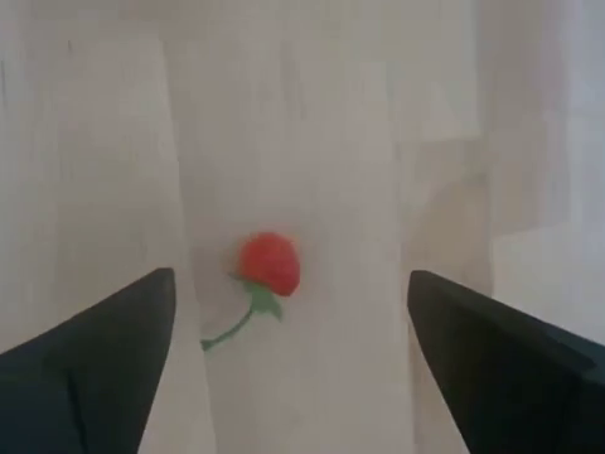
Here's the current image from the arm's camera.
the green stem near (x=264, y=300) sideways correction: 0.009 m to the left
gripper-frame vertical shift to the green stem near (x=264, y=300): 0.034 m down
